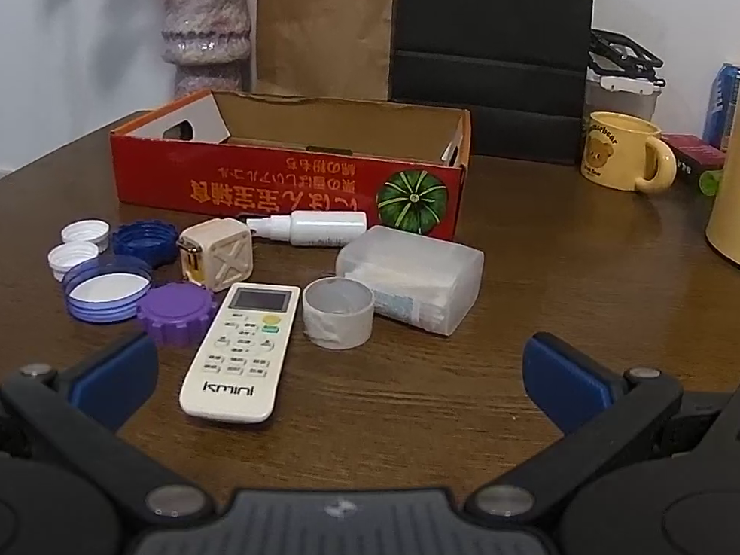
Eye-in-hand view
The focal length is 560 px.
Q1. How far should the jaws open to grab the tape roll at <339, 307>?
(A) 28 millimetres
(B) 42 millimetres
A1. (B)

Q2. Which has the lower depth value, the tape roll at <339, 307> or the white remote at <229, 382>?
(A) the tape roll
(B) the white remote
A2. (B)

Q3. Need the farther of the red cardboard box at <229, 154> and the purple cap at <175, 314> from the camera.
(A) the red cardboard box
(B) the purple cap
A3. (A)

